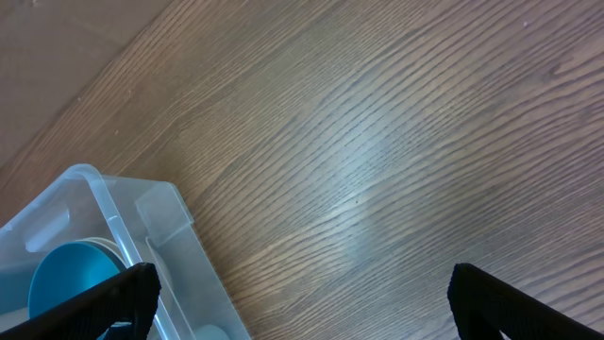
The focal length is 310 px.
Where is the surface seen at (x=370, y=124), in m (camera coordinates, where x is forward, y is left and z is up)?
(0.356, -0.083, 0.052)

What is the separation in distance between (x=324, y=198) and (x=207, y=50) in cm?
26.1

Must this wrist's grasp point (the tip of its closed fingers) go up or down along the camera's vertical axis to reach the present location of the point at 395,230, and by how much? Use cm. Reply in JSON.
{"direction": "down", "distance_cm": 3.5}

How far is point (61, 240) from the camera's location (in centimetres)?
38.7

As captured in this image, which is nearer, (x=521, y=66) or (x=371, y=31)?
(x=521, y=66)

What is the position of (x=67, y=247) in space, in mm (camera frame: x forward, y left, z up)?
(371, 284, -97)

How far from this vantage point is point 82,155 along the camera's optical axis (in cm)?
49.4

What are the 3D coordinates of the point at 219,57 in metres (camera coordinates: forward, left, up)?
(0.419, 0.109, 0.153)

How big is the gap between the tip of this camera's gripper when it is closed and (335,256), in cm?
28.3

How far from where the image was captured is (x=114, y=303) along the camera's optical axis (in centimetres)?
7.6

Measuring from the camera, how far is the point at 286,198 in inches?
15.19

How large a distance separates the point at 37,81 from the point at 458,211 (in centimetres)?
60.2

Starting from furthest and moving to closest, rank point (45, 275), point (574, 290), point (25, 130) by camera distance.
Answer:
1. point (25, 130)
2. point (45, 275)
3. point (574, 290)

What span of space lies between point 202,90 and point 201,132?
0.059 metres

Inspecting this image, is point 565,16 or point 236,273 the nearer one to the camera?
point 565,16

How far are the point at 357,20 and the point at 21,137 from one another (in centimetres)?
59.2

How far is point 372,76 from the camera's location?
0.356 m

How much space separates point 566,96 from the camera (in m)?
0.299

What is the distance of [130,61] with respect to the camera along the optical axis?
466mm

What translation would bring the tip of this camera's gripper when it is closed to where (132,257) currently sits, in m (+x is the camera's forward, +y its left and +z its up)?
(0.198, 0.160, -0.051)

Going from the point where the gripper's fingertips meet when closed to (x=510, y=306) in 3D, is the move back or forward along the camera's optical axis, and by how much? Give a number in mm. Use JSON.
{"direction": "back", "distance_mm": 28}

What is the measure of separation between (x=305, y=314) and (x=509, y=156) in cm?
29.1

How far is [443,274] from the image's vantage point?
33.0 cm

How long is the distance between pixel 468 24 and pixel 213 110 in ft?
1.058

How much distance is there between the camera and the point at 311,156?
377mm

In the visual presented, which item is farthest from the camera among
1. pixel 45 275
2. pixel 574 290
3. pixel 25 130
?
pixel 25 130

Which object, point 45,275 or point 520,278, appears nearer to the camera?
point 520,278
